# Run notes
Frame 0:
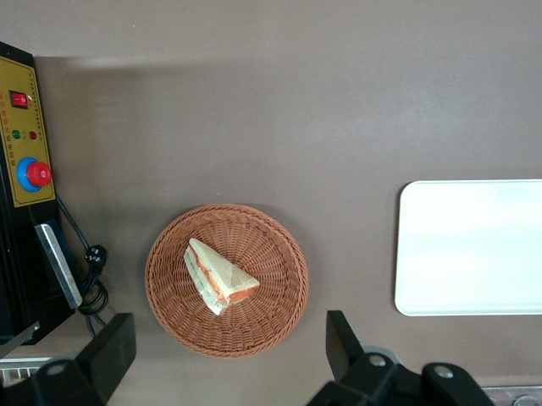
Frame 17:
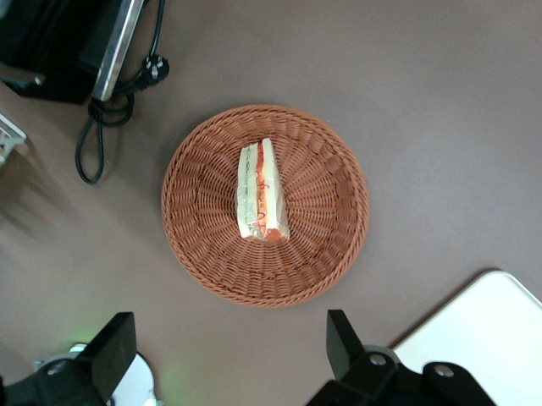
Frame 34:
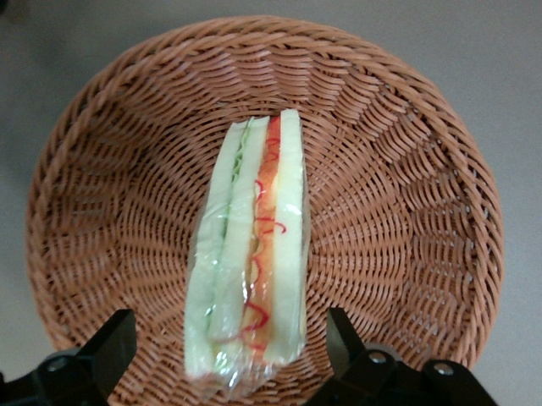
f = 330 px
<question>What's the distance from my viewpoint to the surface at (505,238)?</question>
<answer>~0.24 metres</answer>
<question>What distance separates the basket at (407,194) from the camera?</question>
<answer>~0.22 metres</answer>
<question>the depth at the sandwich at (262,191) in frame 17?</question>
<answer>~0.41 metres</answer>
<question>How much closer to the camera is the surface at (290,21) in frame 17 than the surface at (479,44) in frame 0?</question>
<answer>0.11 metres</answer>
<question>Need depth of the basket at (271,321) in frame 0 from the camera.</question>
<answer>~0.63 metres</answer>
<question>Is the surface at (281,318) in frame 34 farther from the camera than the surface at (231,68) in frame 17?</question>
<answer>no</answer>
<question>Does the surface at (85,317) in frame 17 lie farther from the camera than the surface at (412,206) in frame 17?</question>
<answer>yes</answer>
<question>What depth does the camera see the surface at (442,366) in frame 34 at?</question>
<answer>~0.10 metres</answer>
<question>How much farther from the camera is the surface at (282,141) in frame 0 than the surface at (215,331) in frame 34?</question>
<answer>0.46 metres</answer>
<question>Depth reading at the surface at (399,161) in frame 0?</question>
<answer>~0.60 metres</answer>
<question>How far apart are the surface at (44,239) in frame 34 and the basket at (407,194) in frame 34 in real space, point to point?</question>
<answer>~0.24 metres</answer>
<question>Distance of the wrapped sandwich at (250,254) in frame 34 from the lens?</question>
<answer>~0.15 metres</answer>
